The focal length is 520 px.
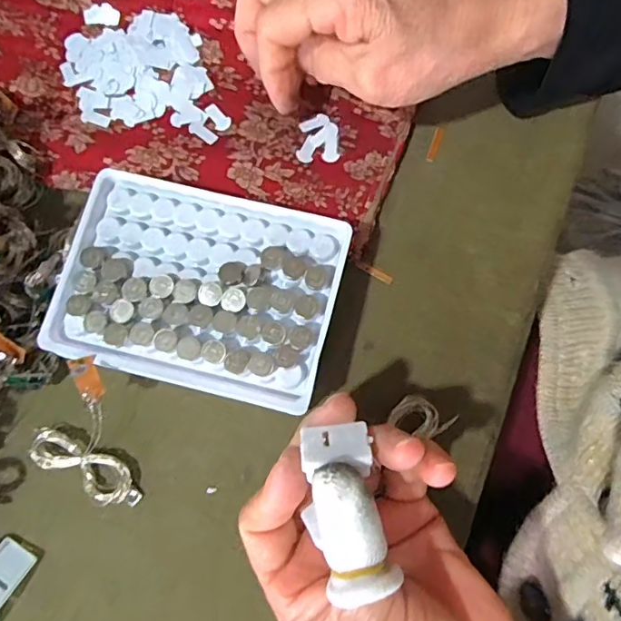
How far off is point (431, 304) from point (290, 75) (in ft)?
0.453

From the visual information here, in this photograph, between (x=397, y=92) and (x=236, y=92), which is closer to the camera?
(x=397, y=92)

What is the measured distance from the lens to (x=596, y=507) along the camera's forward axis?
266 millimetres

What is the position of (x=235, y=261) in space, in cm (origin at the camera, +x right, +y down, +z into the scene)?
(-3.6, -2.3, 25.3)

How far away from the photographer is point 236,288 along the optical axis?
0.246 metres

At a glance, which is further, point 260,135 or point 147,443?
point 260,135

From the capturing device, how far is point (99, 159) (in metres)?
0.292

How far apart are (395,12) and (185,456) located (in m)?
0.227

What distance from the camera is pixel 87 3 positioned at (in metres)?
0.315

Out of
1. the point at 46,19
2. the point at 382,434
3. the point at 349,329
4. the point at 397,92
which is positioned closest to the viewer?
the point at 382,434

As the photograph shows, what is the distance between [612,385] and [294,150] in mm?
218

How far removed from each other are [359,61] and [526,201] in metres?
0.127

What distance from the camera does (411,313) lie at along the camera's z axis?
0.282 meters

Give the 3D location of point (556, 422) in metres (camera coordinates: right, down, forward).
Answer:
(0.145, 0.066, 0.304)

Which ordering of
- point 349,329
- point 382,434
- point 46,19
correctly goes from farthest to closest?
point 46,19, point 349,329, point 382,434

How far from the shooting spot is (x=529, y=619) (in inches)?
11.69

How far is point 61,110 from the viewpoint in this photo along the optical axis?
30.5 cm

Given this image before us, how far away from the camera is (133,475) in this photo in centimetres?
25.9

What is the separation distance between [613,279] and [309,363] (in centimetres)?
23.1

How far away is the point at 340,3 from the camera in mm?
221

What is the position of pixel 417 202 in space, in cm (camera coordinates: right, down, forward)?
(6.1, -6.2, 29.7)

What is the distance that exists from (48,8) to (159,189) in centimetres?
15.2

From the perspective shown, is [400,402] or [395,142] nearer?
[400,402]
